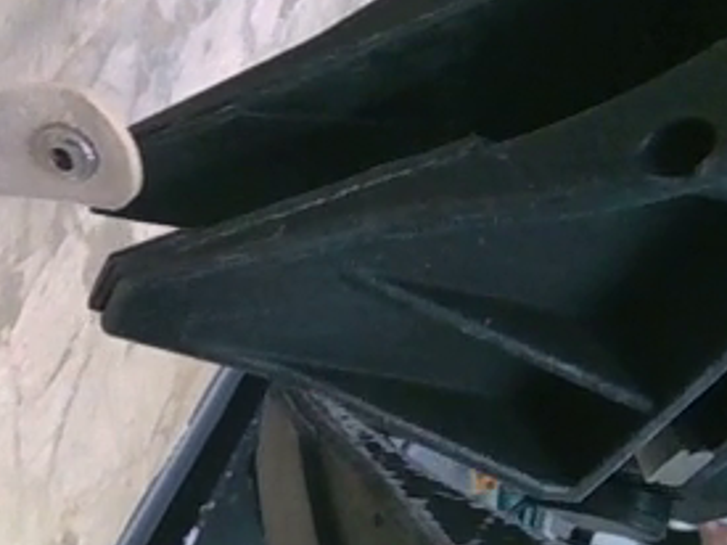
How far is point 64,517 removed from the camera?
275 mm

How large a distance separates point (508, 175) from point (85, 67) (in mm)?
116

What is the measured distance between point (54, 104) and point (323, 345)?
2.15 inches

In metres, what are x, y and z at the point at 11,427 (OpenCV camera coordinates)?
(-0.076, 0.034, 0.239)

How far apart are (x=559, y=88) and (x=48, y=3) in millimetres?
99

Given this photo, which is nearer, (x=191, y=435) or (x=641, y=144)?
(x=641, y=144)

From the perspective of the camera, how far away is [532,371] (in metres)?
0.190

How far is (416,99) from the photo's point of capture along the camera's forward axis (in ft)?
0.618

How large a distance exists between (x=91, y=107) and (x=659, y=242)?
0.083 metres

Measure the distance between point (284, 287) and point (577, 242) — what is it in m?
0.041

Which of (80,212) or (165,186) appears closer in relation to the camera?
(165,186)

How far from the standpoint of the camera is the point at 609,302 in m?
0.181

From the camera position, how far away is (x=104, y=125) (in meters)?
0.162

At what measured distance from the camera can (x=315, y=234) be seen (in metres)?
0.161

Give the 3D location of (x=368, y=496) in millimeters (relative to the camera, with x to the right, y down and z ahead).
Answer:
(0, 20, 107)

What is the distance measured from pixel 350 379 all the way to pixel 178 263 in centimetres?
3.5

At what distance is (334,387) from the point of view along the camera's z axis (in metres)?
0.180

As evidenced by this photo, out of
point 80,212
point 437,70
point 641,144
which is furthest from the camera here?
point 80,212

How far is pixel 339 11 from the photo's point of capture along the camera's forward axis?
0.410 meters

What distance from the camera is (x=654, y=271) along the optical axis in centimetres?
17.8

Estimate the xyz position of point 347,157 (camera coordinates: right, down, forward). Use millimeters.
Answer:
(-3, -19, 193)

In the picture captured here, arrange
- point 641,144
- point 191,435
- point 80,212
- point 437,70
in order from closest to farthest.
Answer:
point 641,144
point 437,70
point 80,212
point 191,435

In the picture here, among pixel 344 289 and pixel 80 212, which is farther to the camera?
pixel 80 212
